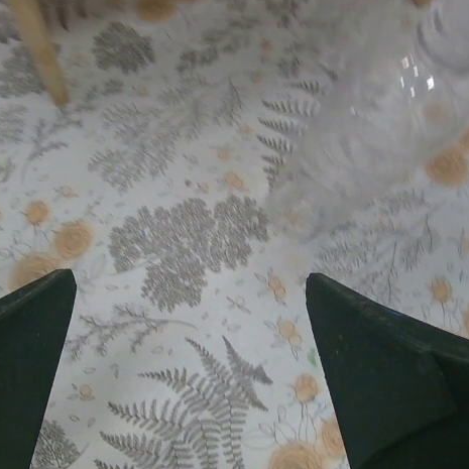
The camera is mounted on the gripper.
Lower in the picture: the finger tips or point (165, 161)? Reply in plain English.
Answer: In the picture, the finger tips appear lower than point (165, 161).
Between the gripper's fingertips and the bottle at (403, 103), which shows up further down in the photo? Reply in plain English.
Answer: In the photo, the gripper's fingertips appear further down.
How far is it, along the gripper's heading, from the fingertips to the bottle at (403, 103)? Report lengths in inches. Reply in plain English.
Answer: The along-axis distance from the fingertips to the bottle at (403, 103) works out to 2.8 in.
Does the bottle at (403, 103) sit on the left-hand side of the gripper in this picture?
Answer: nope
